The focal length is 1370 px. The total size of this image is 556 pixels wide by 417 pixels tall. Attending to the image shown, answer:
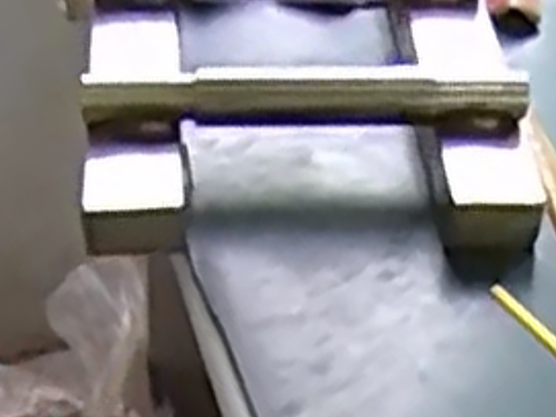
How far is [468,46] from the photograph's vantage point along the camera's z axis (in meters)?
0.621

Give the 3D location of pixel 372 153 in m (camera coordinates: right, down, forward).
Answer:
(0.040, -0.024, 0.589)

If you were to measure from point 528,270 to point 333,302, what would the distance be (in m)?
0.080

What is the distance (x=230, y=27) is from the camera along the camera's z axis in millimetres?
672

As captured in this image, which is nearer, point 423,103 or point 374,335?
point 374,335

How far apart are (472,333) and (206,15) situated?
0.230 metres

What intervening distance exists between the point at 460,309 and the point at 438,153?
72 millimetres

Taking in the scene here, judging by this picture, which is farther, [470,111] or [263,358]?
[470,111]

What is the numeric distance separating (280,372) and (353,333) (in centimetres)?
3.2

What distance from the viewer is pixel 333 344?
50.3 cm

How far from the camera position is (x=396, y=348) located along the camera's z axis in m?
0.502

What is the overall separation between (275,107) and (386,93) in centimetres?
4.5

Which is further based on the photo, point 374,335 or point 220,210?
point 220,210

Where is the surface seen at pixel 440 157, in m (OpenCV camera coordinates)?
(0.066, -0.021, 0.556)

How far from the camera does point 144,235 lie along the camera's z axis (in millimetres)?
529

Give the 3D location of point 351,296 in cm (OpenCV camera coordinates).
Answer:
(2.8, 3.3, 51.9)

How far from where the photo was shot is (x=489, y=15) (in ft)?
2.142

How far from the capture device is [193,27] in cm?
66.5

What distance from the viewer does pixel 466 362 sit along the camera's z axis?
50.2 cm

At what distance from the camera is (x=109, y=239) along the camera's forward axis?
0.524 metres
